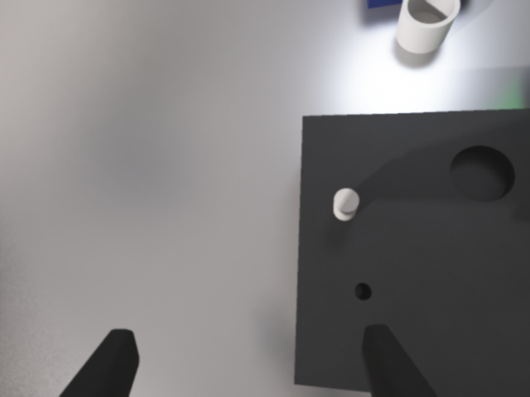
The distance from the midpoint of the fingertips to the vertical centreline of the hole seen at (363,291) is 4 cm.
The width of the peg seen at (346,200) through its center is 1 cm.
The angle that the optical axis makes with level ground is 72 degrees.
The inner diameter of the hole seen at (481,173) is 3 cm.
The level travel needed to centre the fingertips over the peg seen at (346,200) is 6 cm.
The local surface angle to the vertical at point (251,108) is 90 degrees.
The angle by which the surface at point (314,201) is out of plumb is 90 degrees.
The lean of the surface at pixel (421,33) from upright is 1 degree.
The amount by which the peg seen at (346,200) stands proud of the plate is 2 cm.
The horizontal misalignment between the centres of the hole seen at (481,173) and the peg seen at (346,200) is 6 cm.
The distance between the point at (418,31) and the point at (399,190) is 11 cm.
